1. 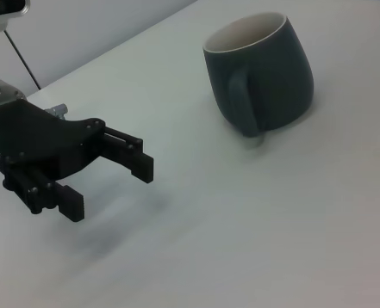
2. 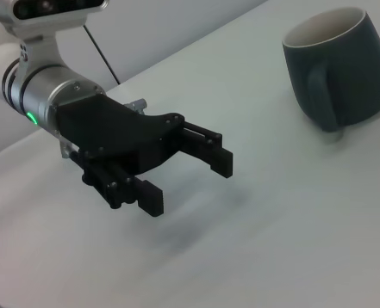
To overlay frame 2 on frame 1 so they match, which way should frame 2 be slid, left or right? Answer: left
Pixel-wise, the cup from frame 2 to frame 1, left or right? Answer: left
